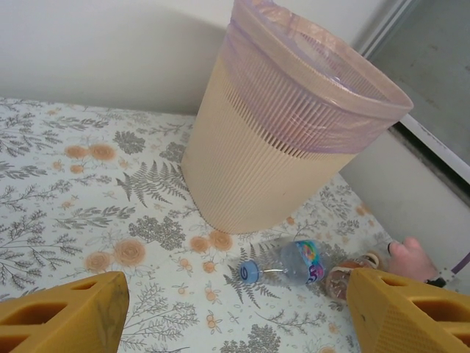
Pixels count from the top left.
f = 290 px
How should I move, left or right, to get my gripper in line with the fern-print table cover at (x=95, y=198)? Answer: Left
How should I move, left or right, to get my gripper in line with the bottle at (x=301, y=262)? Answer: Right
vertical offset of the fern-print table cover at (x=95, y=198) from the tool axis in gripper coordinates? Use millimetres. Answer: 142 millimetres down
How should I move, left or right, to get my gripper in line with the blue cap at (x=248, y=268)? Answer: Right
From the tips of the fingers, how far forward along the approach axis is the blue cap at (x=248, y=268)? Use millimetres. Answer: About 254 millimetres
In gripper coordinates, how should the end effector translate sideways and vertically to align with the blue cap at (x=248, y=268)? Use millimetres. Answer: 20 millimetres right and 228 millimetres down
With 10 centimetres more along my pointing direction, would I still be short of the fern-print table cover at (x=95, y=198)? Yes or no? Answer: Yes
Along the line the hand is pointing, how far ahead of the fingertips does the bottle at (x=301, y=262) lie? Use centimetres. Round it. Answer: About 29 centimetres
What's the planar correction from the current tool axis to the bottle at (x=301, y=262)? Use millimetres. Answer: 105 millimetres right and 248 millimetres down
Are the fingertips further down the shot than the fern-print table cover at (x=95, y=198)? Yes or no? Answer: Yes
